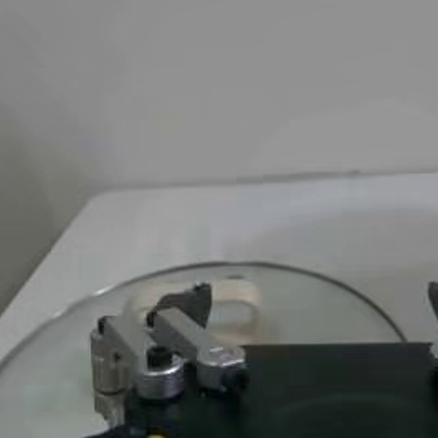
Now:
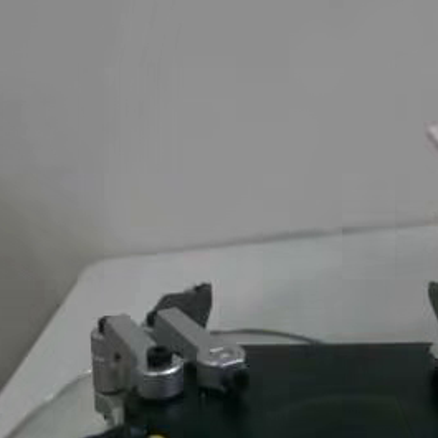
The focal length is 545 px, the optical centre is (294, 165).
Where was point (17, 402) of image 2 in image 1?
[20, 319]
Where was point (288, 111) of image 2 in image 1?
[300, 49]
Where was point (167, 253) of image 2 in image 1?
[171, 188]
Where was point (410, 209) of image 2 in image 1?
[418, 156]
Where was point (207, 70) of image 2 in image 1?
[219, 1]
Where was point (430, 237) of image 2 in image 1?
[437, 184]
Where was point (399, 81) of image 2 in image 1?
[415, 23]
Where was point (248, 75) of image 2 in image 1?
[261, 8]
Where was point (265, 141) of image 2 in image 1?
[275, 78]
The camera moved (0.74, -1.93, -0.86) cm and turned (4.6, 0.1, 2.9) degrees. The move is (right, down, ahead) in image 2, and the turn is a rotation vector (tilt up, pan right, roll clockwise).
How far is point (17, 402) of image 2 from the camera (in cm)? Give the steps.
Match in image 1: (20, 319)
Lens distortion: small
Corrected for the turn = (20, 319) rotated by (-4.6, -0.1, -2.9) degrees = (21, 382)
Shift in y = 382 - 402 = -20 px
Pixels from centre = 382 - 165 = 217 px
Depth = (focal length * move down - pixels from centre * move ahead) / shift = (545 * (-1.93) - 217 * (-0.86)) / (-20) = (-1051.85 - (-186.62)) / (-20) = -865.23 / (-20) = 43.3 cm
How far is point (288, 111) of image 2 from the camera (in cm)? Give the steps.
Match in image 1: (300, 49)
Lens distortion: small
Corrected for the turn = (300, 49) rotated by (-4.6, -0.1, -2.9) degrees = (294, 94)
Shift in y = 94 - 111 = -17 px
Pixels from centre = 94 - 165 = -71 px
Depth = (focal length * move down - pixels from centre * move ahead) / shift = (545 * (-1.93) - (-71) * (-0.86)) / (-17) = (-1051.85 - 61.06) / (-17) = -1112.91 / (-17) = 65.5 cm
